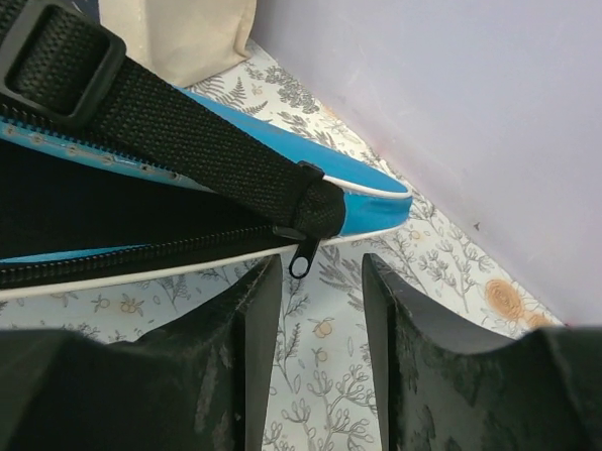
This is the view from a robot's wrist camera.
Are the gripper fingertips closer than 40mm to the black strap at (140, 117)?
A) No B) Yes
A
